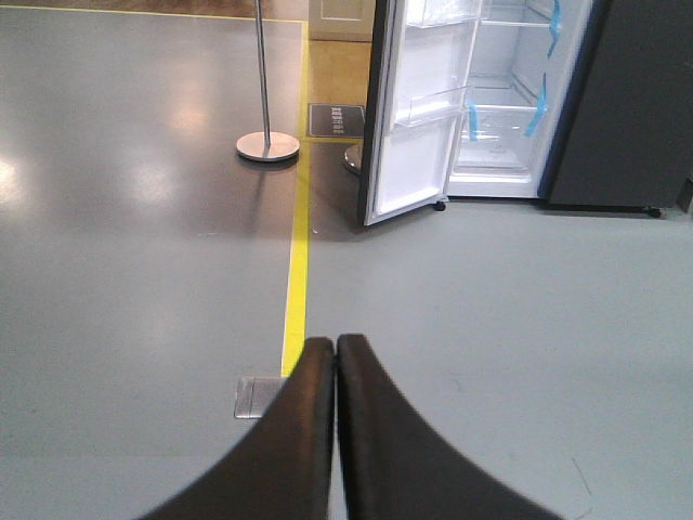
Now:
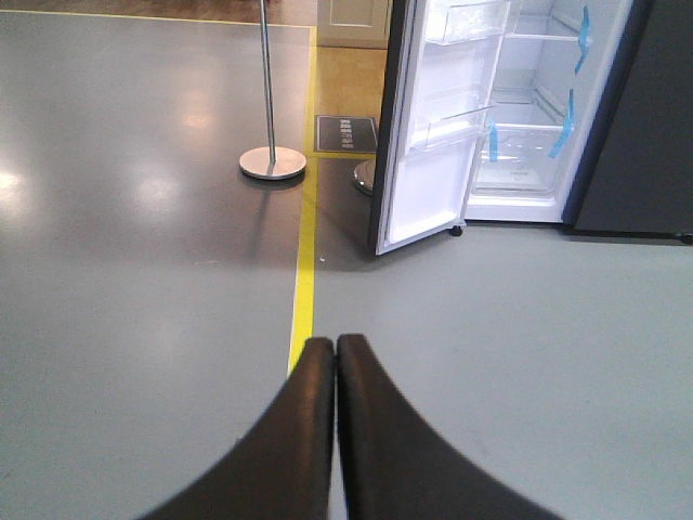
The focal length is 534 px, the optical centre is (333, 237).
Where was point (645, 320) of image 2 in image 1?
[611, 281]
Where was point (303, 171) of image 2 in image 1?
[297, 154]
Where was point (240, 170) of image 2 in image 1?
[237, 153]
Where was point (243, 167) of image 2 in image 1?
[239, 150]
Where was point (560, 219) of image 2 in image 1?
[536, 194]
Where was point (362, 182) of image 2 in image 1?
[352, 163]
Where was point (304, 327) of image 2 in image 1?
[299, 290]
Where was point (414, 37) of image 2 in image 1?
[395, 22]
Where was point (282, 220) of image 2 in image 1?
[276, 197]
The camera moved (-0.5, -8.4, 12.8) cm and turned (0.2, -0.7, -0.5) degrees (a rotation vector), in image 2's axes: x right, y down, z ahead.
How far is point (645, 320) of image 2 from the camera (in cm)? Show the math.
Same point in image 1: (611, 281)
Lens distortion: small
Corrected for the turn = (611, 281) rotated by (-0.2, 0.7, 0.5) degrees = (619, 286)
Parallax in y = 286 − 320 = -34 px
Pixels from centre = 286 − 237 = 49 px
Depth = (focal length × move down − pixels from centre × move ahead) / parallax = (534 × (-8.4) − 49 × 12.8) / (-34) = (-4485.6 − 627.2) / (-34) = -5112.8 / (-34) = 150.4 cm
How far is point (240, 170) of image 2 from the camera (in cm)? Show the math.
Same point in image 1: (237, 153)
Lens distortion: small
Corrected for the turn = (237, 153) rotated by (-0.2, 0.7, 0.5) degrees = (244, 154)
Parallax in y = 154 − 170 = -16 px
Pixels from centre = 154 − 237 = -83 px
Depth = (focal length × move down − pixels from centre × move ahead) / parallax = (534 × (-8.4) − (-83) × 12.8) / (-16) = (-4485.6 − (-1062.4)) / (-16) = -3423.2 / (-16) = 213.9 cm
